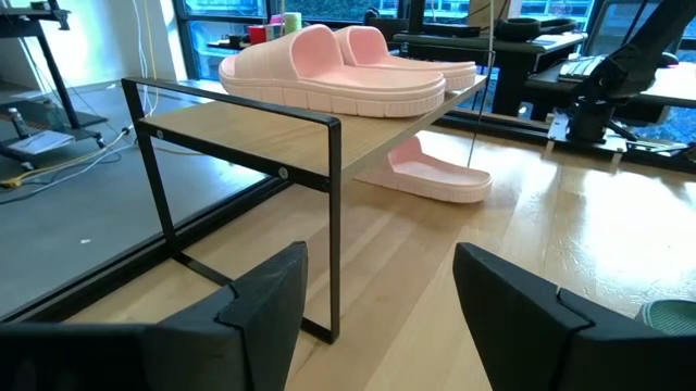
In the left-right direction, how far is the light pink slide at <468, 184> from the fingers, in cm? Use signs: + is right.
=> 14
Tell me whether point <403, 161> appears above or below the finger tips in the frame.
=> above
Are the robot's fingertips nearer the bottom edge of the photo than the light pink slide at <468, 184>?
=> yes
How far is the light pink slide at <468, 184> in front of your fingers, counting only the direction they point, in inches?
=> 13
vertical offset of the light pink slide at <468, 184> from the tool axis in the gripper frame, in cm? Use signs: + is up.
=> -8
